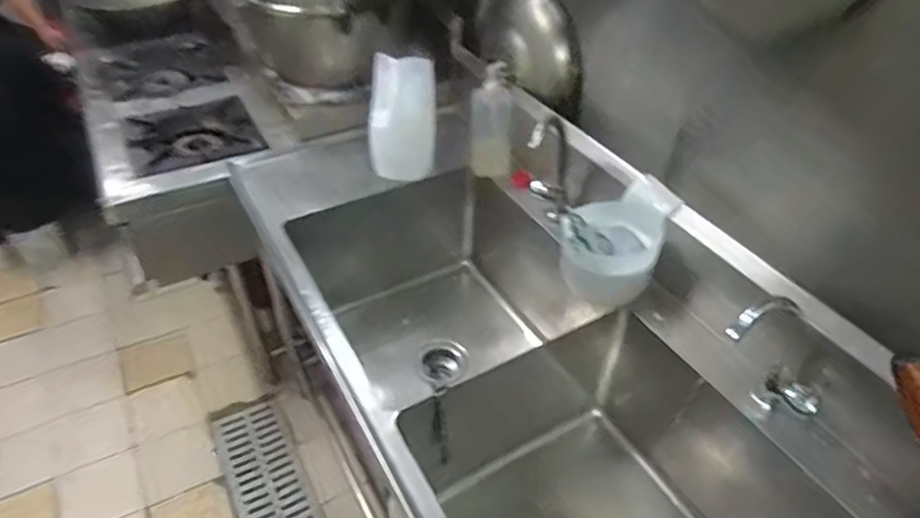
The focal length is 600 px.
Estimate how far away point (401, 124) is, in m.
1.28
